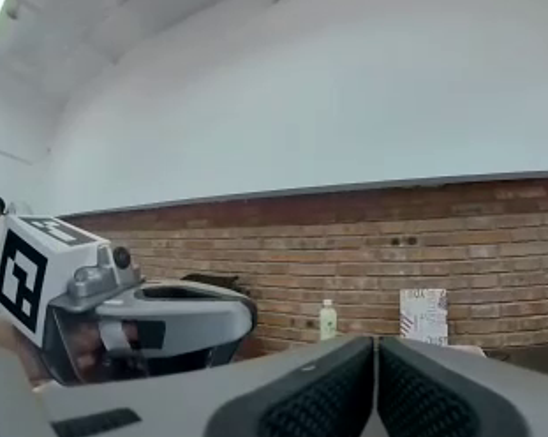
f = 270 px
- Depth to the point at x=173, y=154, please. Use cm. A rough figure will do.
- 176 centimeters
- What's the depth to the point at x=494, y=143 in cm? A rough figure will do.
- 73 centimeters
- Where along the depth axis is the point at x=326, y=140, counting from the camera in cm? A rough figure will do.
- 114 centimeters
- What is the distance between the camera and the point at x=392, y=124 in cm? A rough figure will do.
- 98 centimeters
